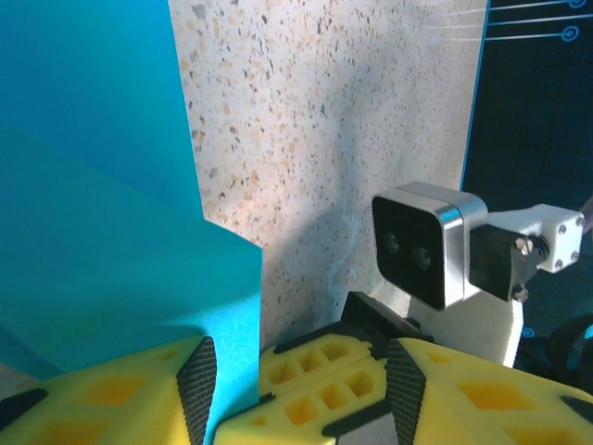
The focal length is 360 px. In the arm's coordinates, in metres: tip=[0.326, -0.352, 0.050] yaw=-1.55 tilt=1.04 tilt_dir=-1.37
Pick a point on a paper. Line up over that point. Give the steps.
Paper: pixel (112, 273)
Going straight down, the gripper lands at: (230, 325)
Error right in the picture ≈ -0.025 m
Error up in the picture ≈ 0.026 m
Picture right, in the arm's axes = (cos(yaw), sin(yaw)) = (cos(-1.55), sin(-1.55)) = (0.021, -1.000)
Picture up, in the arm's axes = (-sin(yaw), cos(yaw)) = (1.000, 0.021)
Move = error right × picture right + error up × picture up = -0.025 × (0.021, -1.000) + 0.026 × (1.000, 0.021) = (0.025, 0.026) m
Goal = tip + move = (0.326, -0.352) + (0.025, 0.026) = (0.351, -0.326) m
Distance to move = √(0.025² + 0.026²) = 0.036 m
Already lined up (within 0.02 m)? 0.036 ≥ 0.02, so no
